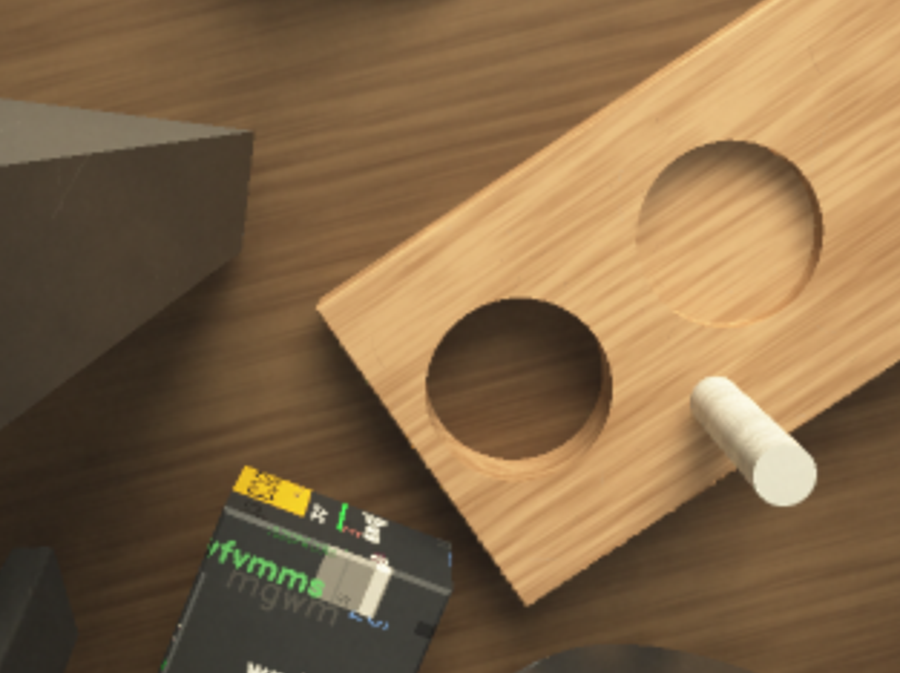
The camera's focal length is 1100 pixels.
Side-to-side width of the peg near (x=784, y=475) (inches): 0.4 inches
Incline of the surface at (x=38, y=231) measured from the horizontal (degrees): 90°
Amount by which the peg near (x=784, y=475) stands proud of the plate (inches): 1.7 inches
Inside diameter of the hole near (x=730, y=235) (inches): 1.4 inches
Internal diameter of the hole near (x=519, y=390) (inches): 1.4 inches
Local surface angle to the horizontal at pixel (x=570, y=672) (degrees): 90°
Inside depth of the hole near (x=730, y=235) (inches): 0.2 inches
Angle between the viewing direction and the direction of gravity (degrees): 12°
